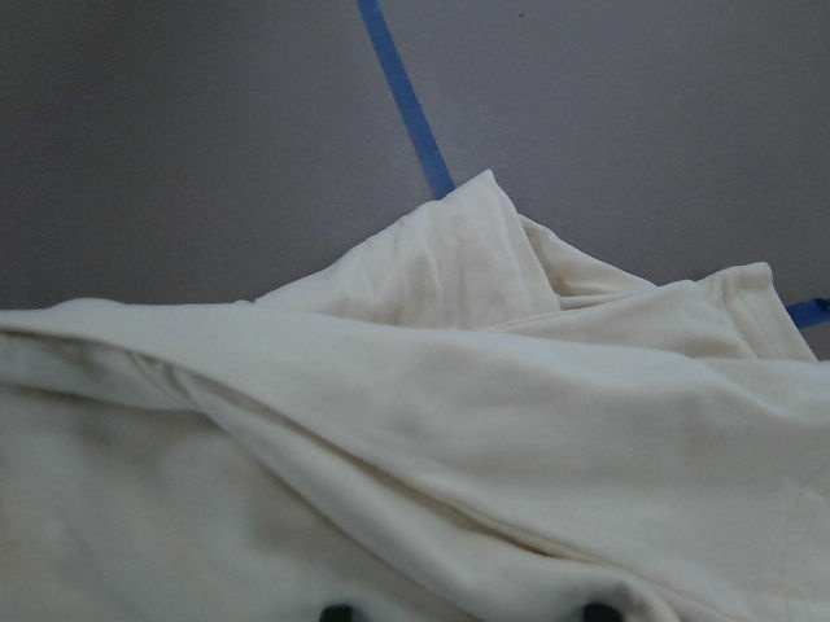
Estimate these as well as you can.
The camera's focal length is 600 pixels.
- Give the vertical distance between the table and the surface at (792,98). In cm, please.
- 0.0 centimetres
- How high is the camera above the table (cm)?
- 19.9 centimetres
